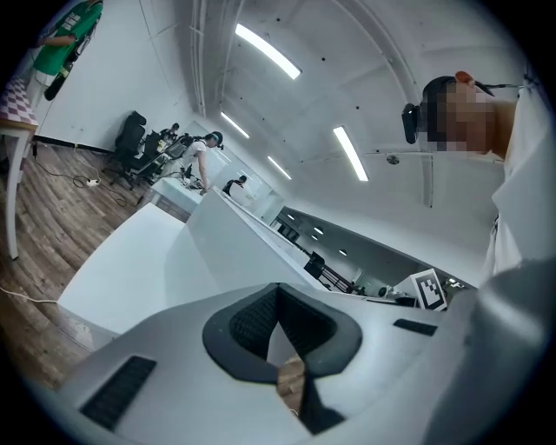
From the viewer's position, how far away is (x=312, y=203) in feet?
15.971

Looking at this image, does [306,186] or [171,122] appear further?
[306,186]

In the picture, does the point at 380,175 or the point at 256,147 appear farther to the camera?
the point at 256,147

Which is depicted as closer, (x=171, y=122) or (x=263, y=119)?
(x=171, y=122)

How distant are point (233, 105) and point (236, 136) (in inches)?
49.25

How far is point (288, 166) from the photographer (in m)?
5.386

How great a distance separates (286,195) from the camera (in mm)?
6144

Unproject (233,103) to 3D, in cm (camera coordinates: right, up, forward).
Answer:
(-161.7, 430.9, 376.4)

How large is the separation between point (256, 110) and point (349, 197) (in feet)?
14.135

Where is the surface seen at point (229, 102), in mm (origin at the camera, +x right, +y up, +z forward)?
(-1761, 4382, 3760)

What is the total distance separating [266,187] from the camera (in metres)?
5.841

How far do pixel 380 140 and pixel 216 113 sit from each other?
5685mm

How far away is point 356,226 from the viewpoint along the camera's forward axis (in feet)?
10.647

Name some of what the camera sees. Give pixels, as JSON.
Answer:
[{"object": "door", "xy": [230, 240]}]

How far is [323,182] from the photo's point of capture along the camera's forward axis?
196.81 inches

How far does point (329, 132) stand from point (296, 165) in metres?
2.537

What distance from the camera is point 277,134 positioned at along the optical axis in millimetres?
4367

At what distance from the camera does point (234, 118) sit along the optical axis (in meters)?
4.284
